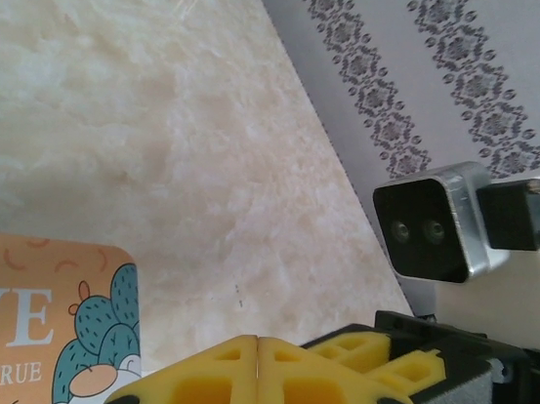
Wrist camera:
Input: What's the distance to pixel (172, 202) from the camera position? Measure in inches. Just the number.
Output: 13.4
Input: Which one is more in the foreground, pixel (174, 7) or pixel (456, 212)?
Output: pixel (456, 212)
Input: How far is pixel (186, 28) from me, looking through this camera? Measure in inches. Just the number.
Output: 17.9
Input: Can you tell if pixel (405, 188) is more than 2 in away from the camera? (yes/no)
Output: yes
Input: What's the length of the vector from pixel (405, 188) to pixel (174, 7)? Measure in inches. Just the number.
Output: 16.0
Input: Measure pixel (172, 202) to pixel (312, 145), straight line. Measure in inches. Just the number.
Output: 11.3
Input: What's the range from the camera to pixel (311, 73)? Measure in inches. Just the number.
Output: 25.6
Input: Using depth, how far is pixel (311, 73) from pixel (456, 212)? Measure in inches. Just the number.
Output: 22.1
